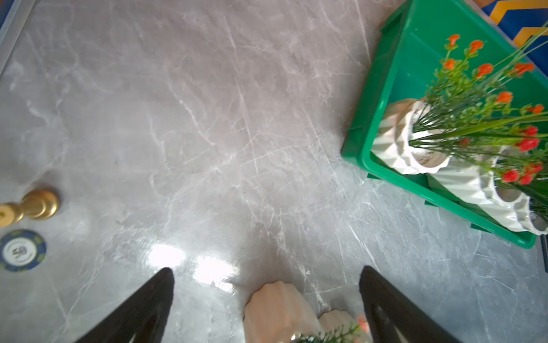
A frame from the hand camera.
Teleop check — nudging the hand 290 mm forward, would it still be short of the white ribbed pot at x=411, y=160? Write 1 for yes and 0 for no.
0
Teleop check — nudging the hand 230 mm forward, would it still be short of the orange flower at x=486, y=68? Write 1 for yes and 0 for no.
0
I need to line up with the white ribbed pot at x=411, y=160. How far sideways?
Right 6.4 in
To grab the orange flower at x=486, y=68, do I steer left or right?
Right
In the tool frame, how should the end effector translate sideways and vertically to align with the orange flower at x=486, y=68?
Right 6.5 in, up 3.4 in
